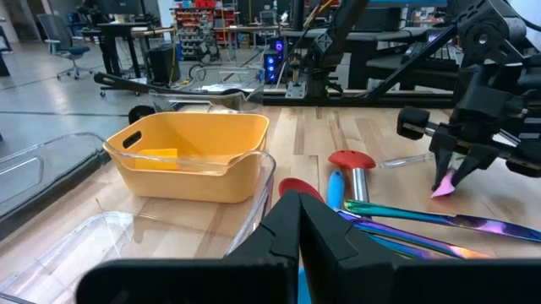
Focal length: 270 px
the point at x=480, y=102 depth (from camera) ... 33.8 cm
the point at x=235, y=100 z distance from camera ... 57.4 cm
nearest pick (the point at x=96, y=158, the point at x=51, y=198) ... the point at x=51, y=198
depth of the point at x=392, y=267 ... 3.8 cm
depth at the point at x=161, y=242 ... 30.3 cm
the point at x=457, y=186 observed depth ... 38.4 cm
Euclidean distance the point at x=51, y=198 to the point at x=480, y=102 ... 58.5 cm
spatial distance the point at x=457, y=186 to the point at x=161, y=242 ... 39.8 cm
